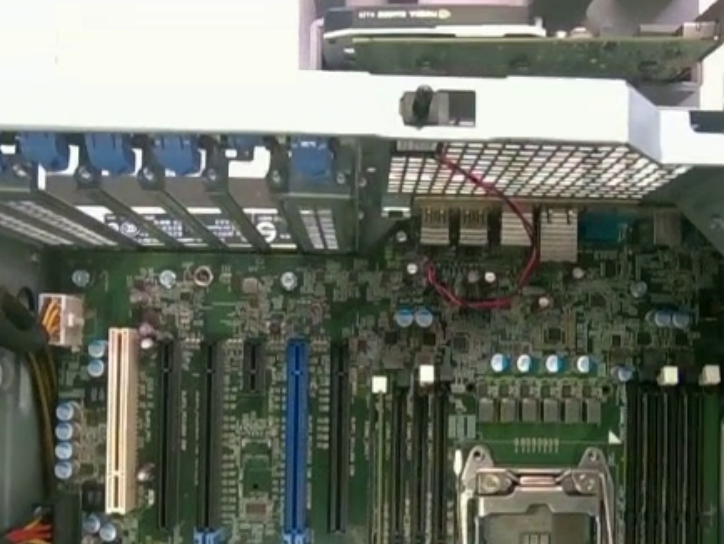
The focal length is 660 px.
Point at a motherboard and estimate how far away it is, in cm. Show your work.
Pixel: (292, 433)
Edge pixels: (63, 487), (710, 437)
Size in pixels = sqrt((710 - 63)**2 + (487 - 437)**2) = 649 px
Real size ~ 31.8 cm
Distance from the camera = focal length * real size / size in pixels = 660 * 31.8 / 649 = 32.3 cm
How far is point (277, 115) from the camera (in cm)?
17.1
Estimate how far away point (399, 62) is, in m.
0.281
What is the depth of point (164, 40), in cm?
32.6
